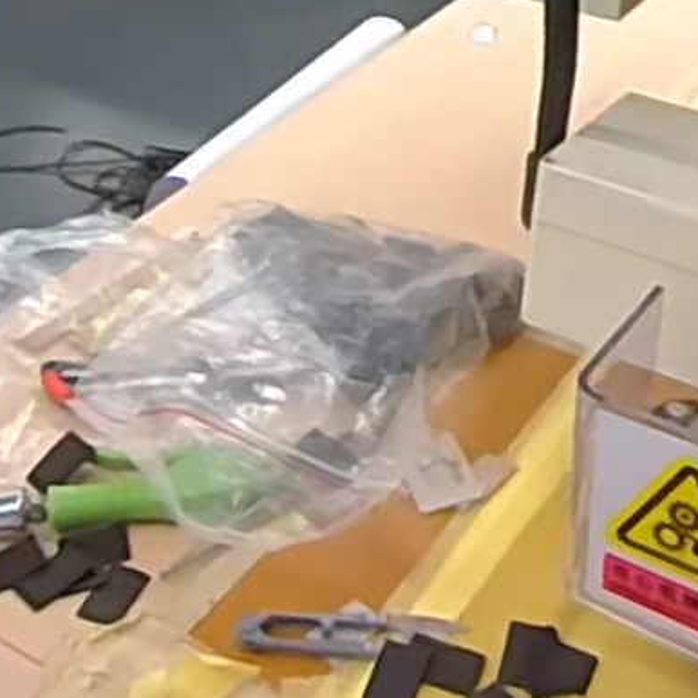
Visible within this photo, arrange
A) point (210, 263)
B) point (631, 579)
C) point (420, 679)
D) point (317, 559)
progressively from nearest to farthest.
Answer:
1. point (631, 579)
2. point (420, 679)
3. point (317, 559)
4. point (210, 263)

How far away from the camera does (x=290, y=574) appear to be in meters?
0.63

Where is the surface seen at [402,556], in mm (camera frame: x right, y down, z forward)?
(26, 102, 639)

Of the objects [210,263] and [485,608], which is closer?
[485,608]

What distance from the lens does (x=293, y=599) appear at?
618 millimetres

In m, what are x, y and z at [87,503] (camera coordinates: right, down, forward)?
(-0.131, 0.077, 0.652)

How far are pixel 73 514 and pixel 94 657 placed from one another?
84 millimetres

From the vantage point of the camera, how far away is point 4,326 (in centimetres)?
76.5

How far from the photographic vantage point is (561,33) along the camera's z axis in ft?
1.85

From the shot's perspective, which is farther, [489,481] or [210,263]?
[210,263]

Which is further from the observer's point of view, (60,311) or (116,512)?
(60,311)

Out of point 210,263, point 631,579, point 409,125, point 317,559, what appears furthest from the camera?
point 409,125

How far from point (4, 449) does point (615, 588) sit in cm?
35.4

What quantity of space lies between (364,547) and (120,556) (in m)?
0.12

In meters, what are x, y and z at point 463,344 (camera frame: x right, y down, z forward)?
(0.061, -0.002, 0.689)

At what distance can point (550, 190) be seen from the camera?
0.60 m

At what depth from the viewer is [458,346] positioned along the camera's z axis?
68.6 centimetres

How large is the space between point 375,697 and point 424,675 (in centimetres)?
2.4

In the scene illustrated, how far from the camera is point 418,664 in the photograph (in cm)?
57.7

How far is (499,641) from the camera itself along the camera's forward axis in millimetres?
588

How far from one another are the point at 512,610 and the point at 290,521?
0.370 feet

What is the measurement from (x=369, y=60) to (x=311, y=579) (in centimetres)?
53.8

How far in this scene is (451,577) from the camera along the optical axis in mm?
622
